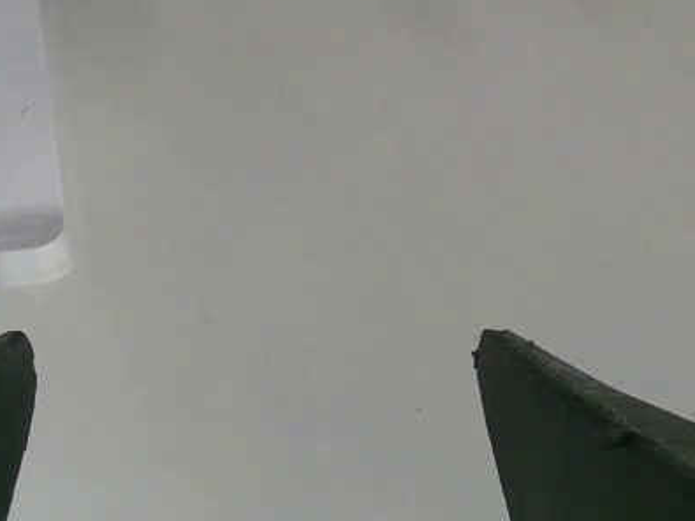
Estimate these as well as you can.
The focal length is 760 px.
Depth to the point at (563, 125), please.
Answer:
325 millimeters.
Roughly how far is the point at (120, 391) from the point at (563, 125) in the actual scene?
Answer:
208 millimeters.
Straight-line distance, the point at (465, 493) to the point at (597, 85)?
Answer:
178 millimeters.
